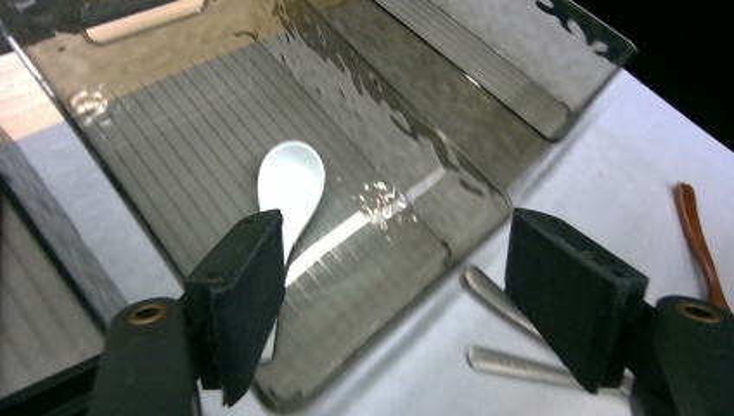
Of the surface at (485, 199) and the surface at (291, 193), the surface at (291, 193) is lower.
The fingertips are 13.5 cm off the work surface.
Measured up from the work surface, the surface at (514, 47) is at 1.7 cm.
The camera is 23.6 cm above the work surface.
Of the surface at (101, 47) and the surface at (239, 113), the surface at (101, 47) is higher.
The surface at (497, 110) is 6.7 cm above the work surface.
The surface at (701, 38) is 2.3 cm above the work surface.
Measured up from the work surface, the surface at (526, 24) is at 4.0 cm.
